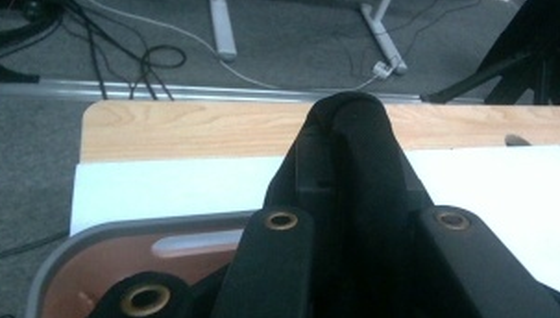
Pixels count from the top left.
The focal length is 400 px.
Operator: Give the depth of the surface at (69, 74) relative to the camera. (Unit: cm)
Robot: Roughly 125cm from the viewpoint.
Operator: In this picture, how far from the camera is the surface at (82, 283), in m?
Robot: Its depth is about 0.24m.
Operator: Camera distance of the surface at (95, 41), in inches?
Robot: Approximately 54in.
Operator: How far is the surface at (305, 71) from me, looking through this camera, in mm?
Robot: Roughly 1534mm.
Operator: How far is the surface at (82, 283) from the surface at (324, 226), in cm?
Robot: About 20cm apart.
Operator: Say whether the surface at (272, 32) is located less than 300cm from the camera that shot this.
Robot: Yes.
